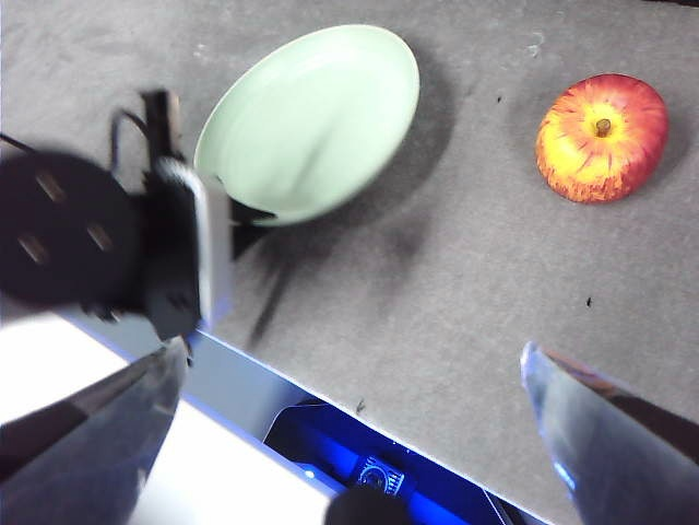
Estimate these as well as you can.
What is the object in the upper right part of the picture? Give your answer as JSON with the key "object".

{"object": "apple"}

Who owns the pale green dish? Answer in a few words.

Can't tell from the photo.

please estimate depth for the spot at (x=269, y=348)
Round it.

0.37 meters.

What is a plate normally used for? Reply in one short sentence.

It is normally used for holding or serving food.

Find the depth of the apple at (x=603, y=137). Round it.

0.28 meters.

